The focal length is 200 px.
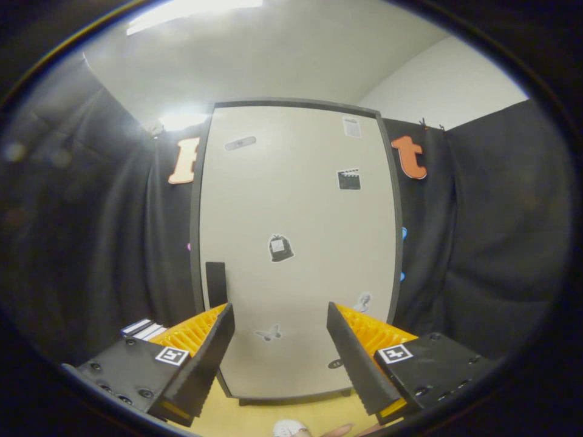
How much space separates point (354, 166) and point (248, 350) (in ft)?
1.402

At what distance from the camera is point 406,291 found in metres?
0.781

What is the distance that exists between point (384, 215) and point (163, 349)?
36.8 cm

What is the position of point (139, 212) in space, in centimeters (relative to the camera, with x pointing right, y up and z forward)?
(-79.3, 4.9, 82.0)

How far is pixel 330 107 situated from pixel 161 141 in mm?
1224

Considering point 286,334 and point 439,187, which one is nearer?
point 286,334

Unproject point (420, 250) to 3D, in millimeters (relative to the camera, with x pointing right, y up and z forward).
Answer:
(610, -168, 786)

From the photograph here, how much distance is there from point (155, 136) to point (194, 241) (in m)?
1.280

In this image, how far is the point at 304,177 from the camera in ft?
1.073

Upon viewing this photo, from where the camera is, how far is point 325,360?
0.282 metres

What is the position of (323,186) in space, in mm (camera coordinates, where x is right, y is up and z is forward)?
(55, 63, 329)

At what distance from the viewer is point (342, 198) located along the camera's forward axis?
12.95 inches

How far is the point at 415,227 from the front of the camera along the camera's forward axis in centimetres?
81.0

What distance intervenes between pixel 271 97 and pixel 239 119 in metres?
0.099

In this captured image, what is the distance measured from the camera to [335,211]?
0.324 meters

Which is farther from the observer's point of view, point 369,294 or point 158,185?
point 158,185

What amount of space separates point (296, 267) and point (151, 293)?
2.972 ft

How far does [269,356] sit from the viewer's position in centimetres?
27.2

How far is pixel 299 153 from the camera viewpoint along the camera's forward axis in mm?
333

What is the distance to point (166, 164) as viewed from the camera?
3.275 ft
